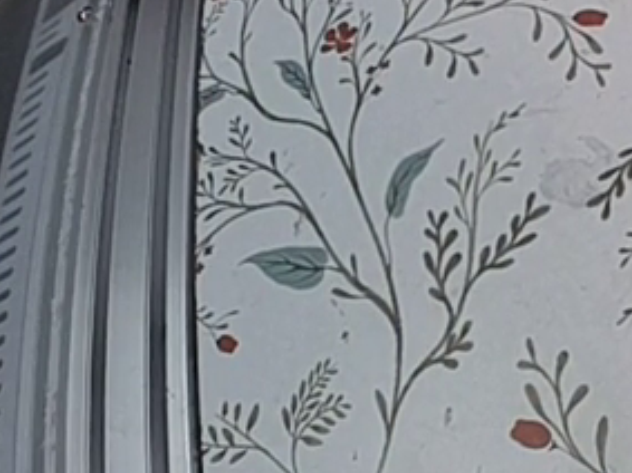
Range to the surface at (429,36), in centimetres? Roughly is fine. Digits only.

26

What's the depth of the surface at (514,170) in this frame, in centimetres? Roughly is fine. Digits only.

21

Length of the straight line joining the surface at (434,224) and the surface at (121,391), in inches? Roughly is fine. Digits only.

5

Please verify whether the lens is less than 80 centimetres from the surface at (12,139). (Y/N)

Y

